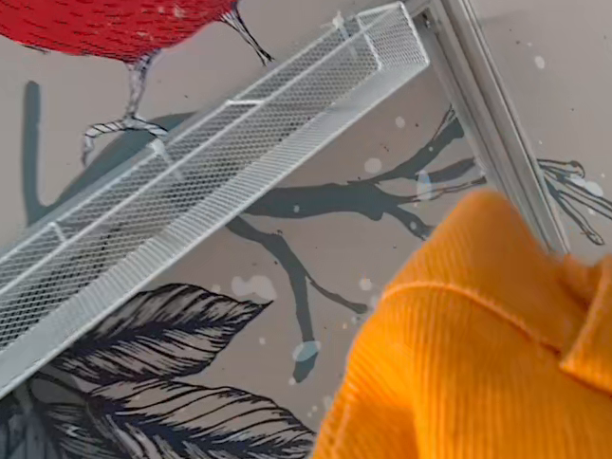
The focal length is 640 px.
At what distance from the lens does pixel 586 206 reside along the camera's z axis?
0.650 meters

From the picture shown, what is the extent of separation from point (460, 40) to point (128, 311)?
0.399 metres

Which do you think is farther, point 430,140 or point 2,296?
point 430,140

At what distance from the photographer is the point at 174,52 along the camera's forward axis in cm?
56.5

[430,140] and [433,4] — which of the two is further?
[430,140]

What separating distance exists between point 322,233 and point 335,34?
6.83 inches

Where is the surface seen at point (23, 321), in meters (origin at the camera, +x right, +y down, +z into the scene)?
(-0.192, 0.062, 0.482)

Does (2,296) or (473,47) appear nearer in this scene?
(2,296)

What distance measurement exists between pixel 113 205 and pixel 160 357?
0.141 metres

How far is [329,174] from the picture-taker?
629 millimetres

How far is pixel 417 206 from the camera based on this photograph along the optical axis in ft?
2.202

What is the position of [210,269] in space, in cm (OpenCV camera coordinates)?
(-8.0, 3.4, 59.3)

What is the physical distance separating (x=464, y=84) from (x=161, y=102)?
303mm

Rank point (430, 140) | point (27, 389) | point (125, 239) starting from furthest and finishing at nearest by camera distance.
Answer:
point (430, 140) > point (27, 389) > point (125, 239)

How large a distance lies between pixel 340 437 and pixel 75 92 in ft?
1.661

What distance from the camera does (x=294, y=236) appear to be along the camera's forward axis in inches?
24.46

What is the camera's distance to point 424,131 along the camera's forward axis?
0.666m

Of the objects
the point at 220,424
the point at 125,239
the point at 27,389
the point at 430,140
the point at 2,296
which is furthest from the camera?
the point at 430,140

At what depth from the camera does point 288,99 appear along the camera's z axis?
551 millimetres

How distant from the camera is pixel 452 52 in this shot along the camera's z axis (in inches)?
25.32

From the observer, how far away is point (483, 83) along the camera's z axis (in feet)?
2.163

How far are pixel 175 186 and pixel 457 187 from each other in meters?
0.314

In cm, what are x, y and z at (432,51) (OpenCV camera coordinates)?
(13.3, -16.9, 65.0)
